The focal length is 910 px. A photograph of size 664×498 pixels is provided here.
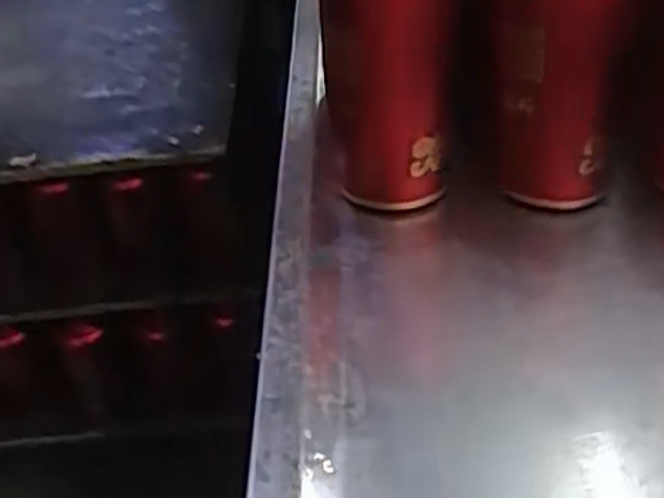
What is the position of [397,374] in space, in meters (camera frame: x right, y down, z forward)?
(0.034, 0.065, 0.474)

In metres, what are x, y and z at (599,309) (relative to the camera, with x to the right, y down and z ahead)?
(0.150, 0.034, 0.503)

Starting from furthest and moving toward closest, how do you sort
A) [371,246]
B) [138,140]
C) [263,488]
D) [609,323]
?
[138,140]
[371,246]
[609,323]
[263,488]

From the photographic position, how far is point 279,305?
51.8 centimetres

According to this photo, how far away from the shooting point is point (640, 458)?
1.378 ft

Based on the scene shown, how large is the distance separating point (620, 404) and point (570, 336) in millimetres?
56

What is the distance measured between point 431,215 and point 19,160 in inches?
23.88

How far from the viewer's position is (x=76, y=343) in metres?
1.195

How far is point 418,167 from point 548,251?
0.097m

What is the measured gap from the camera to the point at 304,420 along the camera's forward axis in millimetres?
447

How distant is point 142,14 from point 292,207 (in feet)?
2.682

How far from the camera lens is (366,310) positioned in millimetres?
511

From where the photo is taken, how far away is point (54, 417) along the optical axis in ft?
4.140

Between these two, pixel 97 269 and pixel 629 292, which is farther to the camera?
pixel 97 269

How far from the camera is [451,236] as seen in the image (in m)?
0.571

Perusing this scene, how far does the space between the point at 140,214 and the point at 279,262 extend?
0.611 meters

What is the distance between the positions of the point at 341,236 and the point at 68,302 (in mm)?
712

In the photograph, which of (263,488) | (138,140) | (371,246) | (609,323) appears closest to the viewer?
(263,488)

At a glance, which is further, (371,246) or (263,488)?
(371,246)

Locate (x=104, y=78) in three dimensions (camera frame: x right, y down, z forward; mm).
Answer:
(-295, -221, 1183)

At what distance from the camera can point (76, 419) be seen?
126.0 cm

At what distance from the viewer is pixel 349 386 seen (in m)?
0.469

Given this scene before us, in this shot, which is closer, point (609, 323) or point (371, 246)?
point (609, 323)
